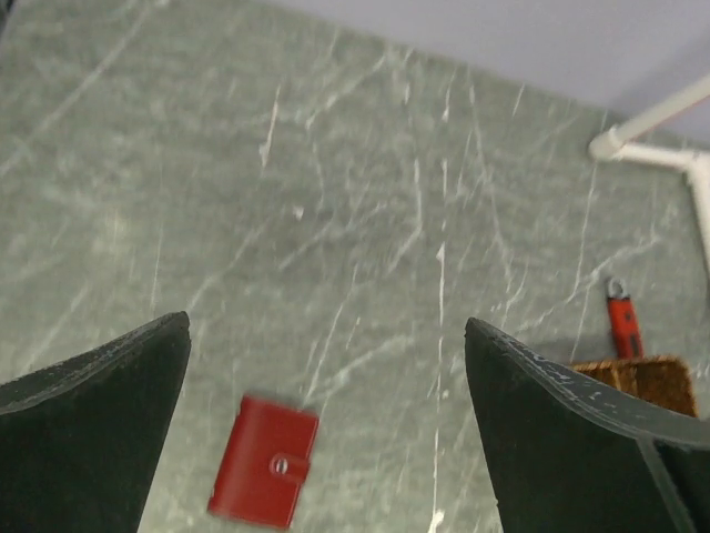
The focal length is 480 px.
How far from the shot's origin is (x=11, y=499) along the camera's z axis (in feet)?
0.228

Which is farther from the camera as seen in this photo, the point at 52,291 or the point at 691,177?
the point at 691,177

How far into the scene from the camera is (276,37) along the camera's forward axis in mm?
583

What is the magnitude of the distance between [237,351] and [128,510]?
0.373m

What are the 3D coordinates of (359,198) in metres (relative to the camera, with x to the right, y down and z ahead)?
(0.005, -0.080, 0.563)

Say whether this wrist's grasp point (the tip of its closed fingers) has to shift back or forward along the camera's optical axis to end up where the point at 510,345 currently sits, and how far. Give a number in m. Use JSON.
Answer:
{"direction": "back", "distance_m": 0.032}

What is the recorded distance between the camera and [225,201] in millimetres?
510

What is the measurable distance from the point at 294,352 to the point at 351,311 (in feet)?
0.252

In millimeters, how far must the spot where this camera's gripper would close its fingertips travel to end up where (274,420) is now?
330

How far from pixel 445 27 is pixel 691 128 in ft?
1.485

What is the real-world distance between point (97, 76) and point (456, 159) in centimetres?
42.8

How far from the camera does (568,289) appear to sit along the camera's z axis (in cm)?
62.9

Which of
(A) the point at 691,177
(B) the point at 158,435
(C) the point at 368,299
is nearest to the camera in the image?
(B) the point at 158,435

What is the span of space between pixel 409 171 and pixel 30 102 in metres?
0.416

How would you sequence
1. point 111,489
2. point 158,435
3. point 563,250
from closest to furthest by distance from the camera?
point 111,489 → point 158,435 → point 563,250

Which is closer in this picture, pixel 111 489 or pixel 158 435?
pixel 111 489

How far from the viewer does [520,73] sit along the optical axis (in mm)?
680

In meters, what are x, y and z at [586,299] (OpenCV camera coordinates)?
(0.304, 0.043, 0.634)

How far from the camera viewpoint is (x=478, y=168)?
0.631m

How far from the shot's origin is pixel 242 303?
0.487 meters

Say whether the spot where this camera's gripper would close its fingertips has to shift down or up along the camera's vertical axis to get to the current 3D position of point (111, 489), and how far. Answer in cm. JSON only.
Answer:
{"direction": "down", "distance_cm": 2.9}

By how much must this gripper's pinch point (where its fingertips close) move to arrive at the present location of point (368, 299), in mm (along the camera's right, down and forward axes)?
(24, 18, 385)

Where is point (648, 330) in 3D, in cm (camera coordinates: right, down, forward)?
(40.0, 8.7, 65.6)

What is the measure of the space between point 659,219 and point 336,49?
531 mm

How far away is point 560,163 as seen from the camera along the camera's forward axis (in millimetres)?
682

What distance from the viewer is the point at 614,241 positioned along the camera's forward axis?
2.221 ft

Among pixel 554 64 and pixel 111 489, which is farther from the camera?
pixel 554 64
